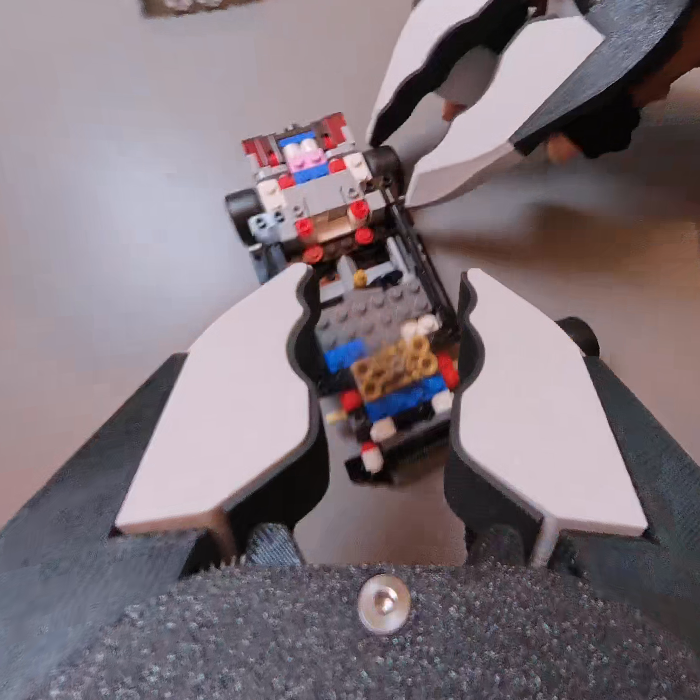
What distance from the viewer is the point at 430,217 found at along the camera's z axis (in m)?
0.209

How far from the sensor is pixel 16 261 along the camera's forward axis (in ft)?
0.676

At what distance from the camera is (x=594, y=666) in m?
0.046

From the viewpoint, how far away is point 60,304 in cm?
20.3

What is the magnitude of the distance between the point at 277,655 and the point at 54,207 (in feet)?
0.748

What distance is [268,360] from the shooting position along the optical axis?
0.092 m

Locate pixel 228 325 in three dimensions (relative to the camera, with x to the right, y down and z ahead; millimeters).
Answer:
(-27, -7, 102)

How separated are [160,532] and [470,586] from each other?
4.2 cm

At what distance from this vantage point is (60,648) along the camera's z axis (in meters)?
0.056

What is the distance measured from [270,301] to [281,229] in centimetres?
8.1

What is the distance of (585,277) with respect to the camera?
0.203 m

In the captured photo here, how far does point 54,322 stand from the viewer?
0.201m

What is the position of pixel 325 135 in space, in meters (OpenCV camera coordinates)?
(-0.010, -0.100, 0.192)

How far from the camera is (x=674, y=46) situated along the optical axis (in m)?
0.114

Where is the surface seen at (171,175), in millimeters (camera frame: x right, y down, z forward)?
(-85, -87, 213)

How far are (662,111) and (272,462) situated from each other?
0.936ft

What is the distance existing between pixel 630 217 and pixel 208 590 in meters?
0.243
